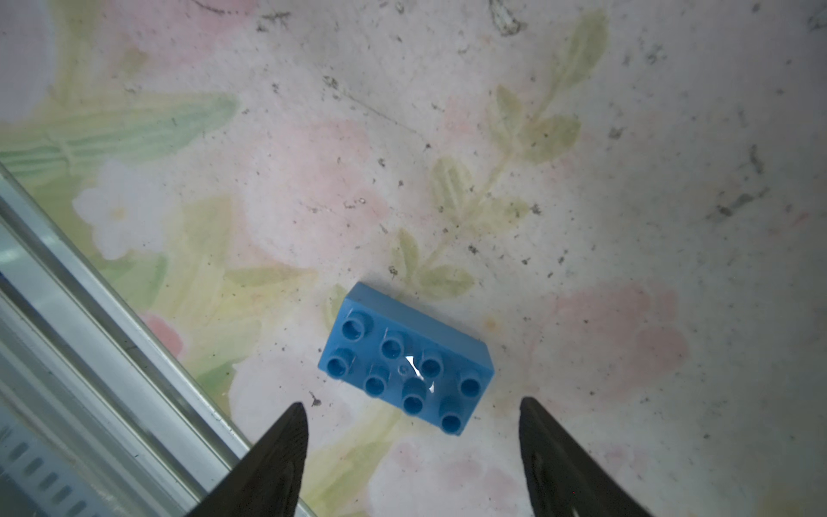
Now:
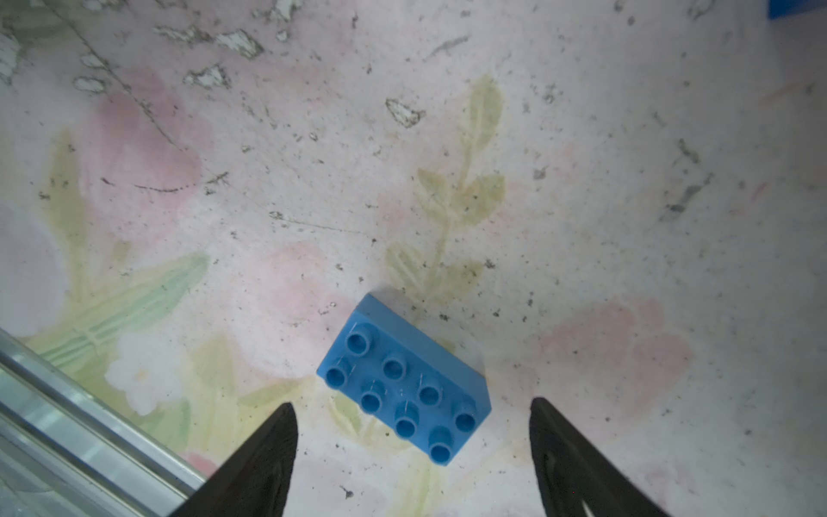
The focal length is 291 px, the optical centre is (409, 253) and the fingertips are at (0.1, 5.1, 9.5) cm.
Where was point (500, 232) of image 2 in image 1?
[557, 179]
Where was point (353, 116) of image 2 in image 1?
[450, 1]
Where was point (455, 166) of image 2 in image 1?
[537, 95]
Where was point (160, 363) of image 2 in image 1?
[145, 207]
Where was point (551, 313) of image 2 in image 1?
[577, 276]
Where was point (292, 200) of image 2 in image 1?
[354, 71]
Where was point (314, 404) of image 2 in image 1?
[308, 301]
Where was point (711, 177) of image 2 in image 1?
[766, 191]
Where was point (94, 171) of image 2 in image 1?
out of view
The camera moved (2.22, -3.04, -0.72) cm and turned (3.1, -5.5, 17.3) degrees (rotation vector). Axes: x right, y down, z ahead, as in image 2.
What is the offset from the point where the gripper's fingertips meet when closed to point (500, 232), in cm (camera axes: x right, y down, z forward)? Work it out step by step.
Match in image 1: (557, 179)
Lens distortion: small
Corrected for the turn = (557, 179) rotated by (-3.1, 5.5, -17.3) degrees = (563, 146)
Parallax in y = 146 - 232 = -86 px
Pixels from centre = 146 - 253 = -107 px
Depth = (focal length × move down - pixels from centre × move ahead) / parallax = (291 × (-3.04) - (-107) × (-0.72)) / (-86) = (-884.64 - 77.04) / (-86) = -961.68 / (-86) = 11.2 cm
Right of the camera = (x - centre x) × depth / focal length = (500 - 409) × 11.2 / 291 = 3.5 cm
Down from the camera = (y - centre y) × depth / focal length = (232 - 253) × 11.2 / 291 = -0.8 cm
Offset = (right, down, depth) - fingertips = (3.5, -0.8, 11.2) - (0.1, 5.1, 9.5) = (3.4, -5.9, 1.7) cm
Would the fingertips close on that exact spot? no
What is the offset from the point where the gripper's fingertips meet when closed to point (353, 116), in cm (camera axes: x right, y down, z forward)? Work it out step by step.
Match in image 1: (450, 1)
Lens distortion: small
Corrected for the turn = (450, 1) rotated by (-3.1, 5.5, -17.3) degrees = (404, 21)
Parallax in y = 21 - 116 = -95 px
Pixels from centre = 21 - 253 = -232 px
Depth = (focal length × move down - pixels from centre × move ahead) / parallax = (291 × (-3.04) - (-232) × (-0.72)) / (-95) = (-884.64 - 167.04) / (-95) = -1051.68 / (-95) = 11.1 cm
Right of the camera ≈ -2.1 cm
Down from the camera ≈ -4.9 cm
Offset = (right, down, depth) - fingertips = (-2.1, -4.9, 11.1) - (0.1, 5.1, 9.5) = (-2.2, -10.0, 1.6) cm
Would the fingertips close on that exact spot? no
